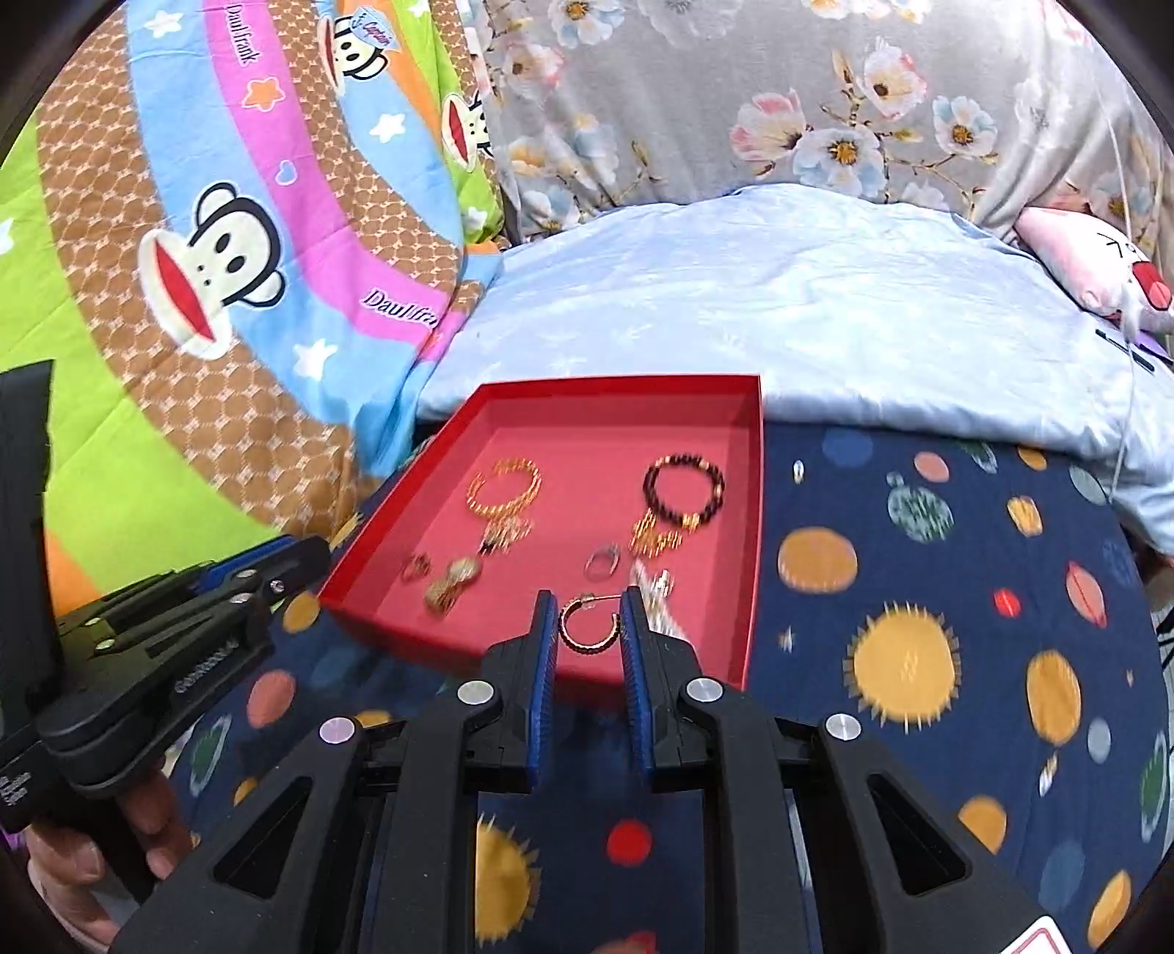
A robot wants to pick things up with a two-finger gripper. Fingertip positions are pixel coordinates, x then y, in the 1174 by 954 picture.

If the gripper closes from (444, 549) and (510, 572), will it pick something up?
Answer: No

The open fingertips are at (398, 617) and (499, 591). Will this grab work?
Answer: No

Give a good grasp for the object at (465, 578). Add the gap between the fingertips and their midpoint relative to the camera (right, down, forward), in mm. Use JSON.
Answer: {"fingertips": [[435, 575], [475, 597]], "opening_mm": 41, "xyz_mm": [-89, 60, 284]}

